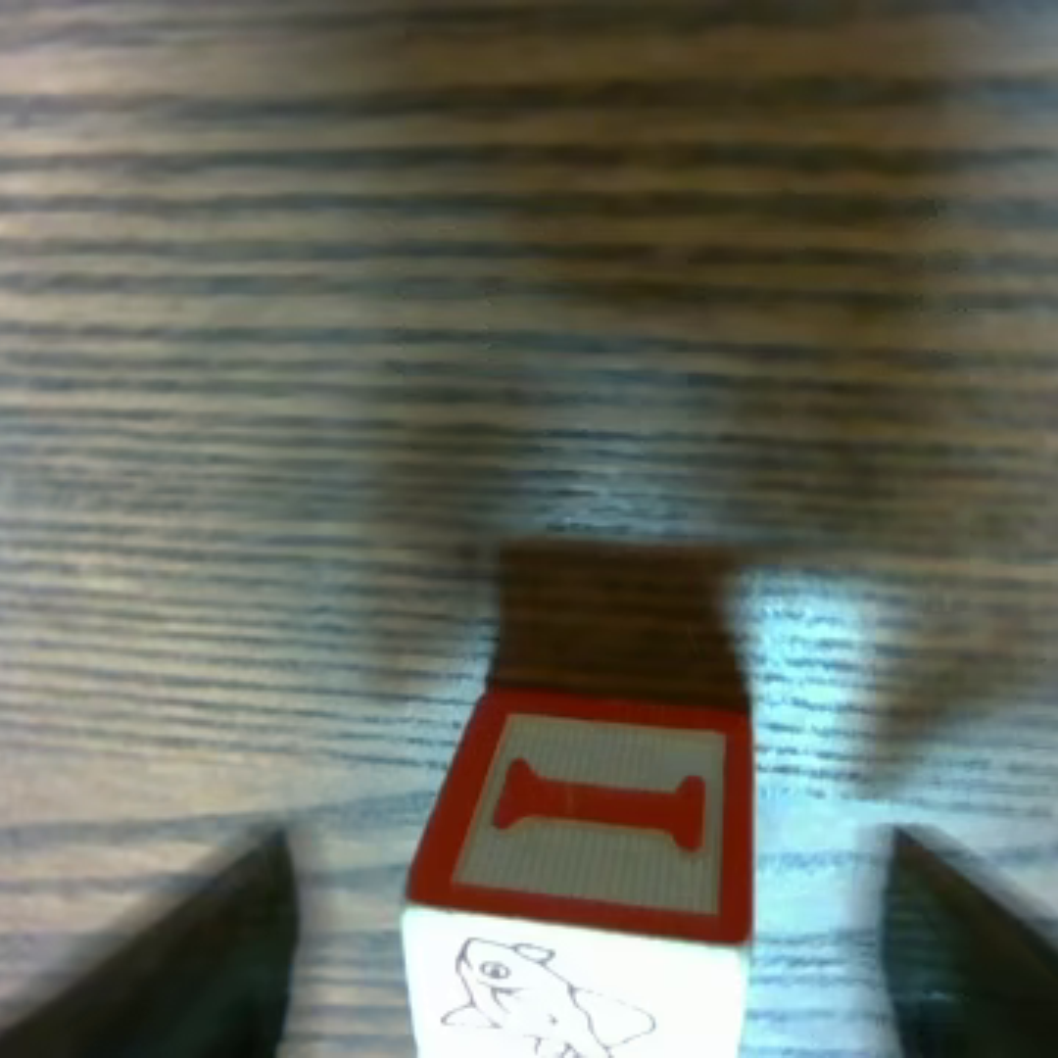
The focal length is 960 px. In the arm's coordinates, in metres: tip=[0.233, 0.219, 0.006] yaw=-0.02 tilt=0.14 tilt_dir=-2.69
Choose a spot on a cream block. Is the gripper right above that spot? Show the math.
Cream block: at (592, 824)
Spot straight below the gripper: (583, 875)
Error right in the picture ~ 0.002 m
Error up in the picture ~ 0.010 m
Picture right, in the arm's axes = (cos(yaw), sin(yaw)) = (cos(-0.02), sin(-0.02)) = (1.000, -0.020)
Picture up, in the arm's axes = (-sin(yaw), cos(yaw)) = (0.020, 1.000)
Move = error right * picture right + error up * picture up = 0.002 * (1.000, -0.020) + 0.010 * (0.020, 1.000) = (0.002, 0.010) m
New position = tip + move = (0.233, 0.219) + (0.002, 0.010) = (0.235, 0.229) m
Distance to move = sqrt(0.002**2 + 0.010**2) = 0.010 m
Lined up (within 0.02 m)? 0.010 < 0.02, so yes
